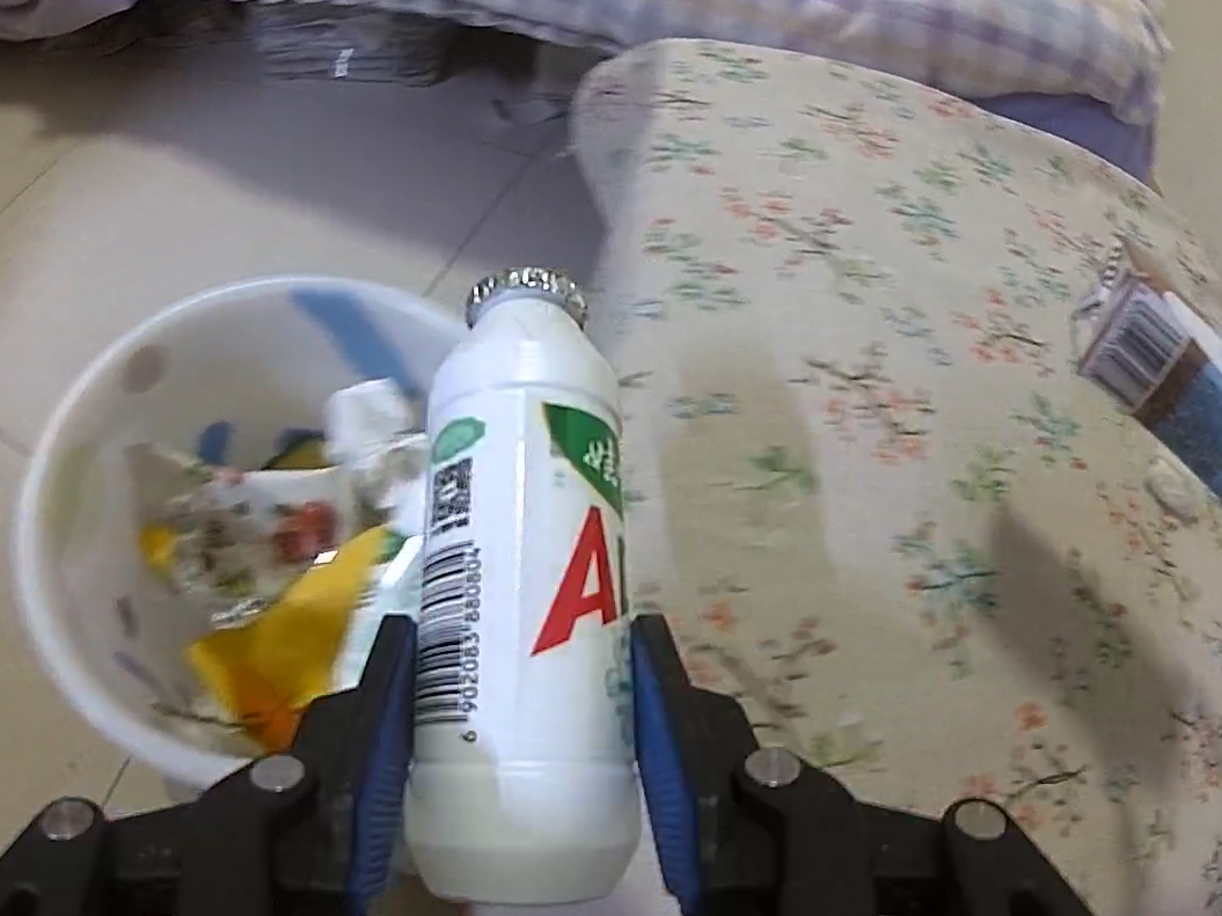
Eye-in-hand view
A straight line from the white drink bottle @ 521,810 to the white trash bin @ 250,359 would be 234 mm long.
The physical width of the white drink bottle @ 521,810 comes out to 32 mm.
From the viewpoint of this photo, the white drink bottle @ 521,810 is 91 mm away.
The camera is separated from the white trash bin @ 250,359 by 277 mm.
